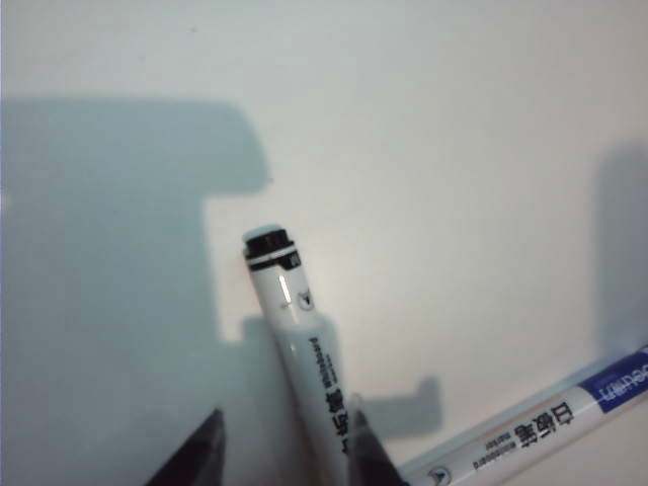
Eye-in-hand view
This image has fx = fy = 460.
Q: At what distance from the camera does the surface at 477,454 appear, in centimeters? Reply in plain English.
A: The distance between the lens and the surface at 477,454 is 15.3 centimeters.
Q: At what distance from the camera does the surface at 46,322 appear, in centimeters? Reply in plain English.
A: The distance between the lens and the surface at 46,322 is 13.6 centimeters.
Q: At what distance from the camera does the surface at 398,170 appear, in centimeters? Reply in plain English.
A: The distance between the lens and the surface at 398,170 is 15.8 centimeters.
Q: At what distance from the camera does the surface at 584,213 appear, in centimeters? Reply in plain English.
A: The distance between the lens and the surface at 584,213 is 17.2 centimeters.
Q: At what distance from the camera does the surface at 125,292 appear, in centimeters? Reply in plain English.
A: The distance between the lens and the surface at 125,292 is 14.1 centimeters.
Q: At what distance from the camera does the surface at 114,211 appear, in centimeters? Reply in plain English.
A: The distance between the lens and the surface at 114,211 is 14.0 centimeters.
